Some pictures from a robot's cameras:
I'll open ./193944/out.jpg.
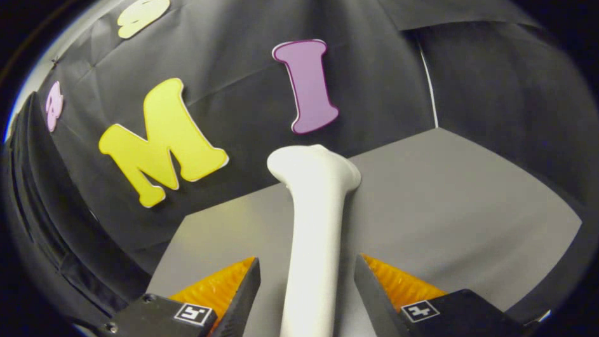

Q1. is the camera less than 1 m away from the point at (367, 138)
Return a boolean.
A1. True

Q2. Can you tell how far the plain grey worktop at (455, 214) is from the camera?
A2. 0.150 m.

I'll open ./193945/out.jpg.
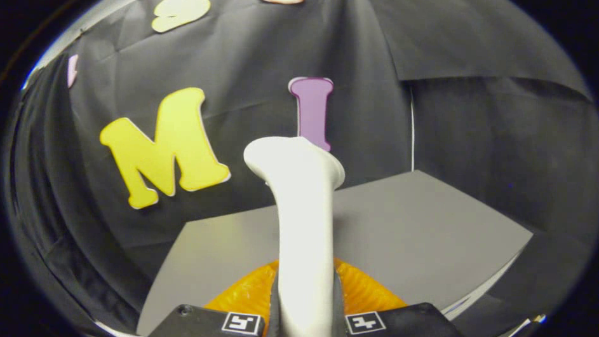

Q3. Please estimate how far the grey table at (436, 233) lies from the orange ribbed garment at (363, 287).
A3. 0.204 m.

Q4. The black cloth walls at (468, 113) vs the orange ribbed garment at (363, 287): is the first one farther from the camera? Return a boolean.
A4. True

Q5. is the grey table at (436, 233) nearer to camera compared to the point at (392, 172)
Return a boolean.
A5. True

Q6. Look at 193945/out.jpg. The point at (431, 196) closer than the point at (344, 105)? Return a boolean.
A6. True

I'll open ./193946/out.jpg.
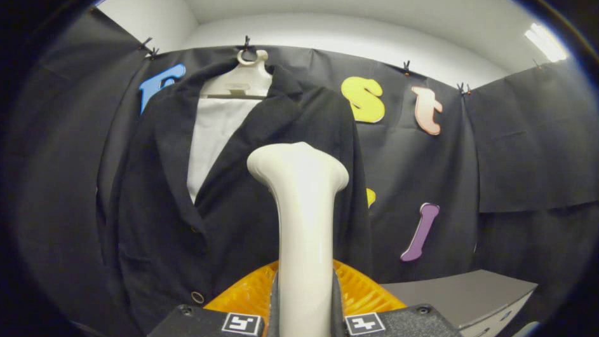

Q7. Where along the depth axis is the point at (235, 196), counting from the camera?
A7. 0.249 m.

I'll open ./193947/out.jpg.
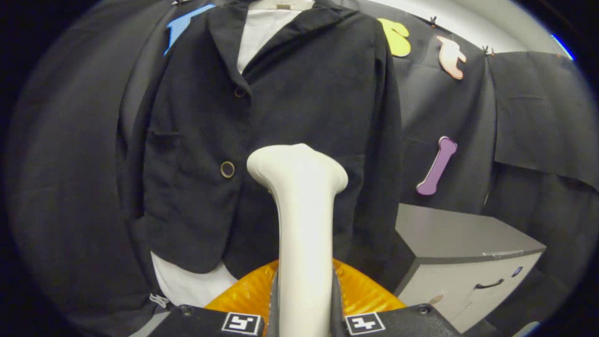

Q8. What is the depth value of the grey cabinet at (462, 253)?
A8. 0.229 m.

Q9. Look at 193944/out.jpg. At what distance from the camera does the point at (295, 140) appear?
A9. 0.569 m.

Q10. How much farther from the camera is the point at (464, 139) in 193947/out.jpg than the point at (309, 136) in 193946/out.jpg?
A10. 0.409 m.

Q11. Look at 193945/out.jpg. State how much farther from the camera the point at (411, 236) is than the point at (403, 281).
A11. 0.066 m.

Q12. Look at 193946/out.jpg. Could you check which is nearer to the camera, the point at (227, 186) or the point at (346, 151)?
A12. The point at (227, 186).

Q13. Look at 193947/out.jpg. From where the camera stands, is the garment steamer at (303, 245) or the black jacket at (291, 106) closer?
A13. The garment steamer.

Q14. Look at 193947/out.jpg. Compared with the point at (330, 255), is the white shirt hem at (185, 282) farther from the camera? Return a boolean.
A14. True

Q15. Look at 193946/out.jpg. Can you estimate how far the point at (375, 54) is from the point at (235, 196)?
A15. 1.134 m.

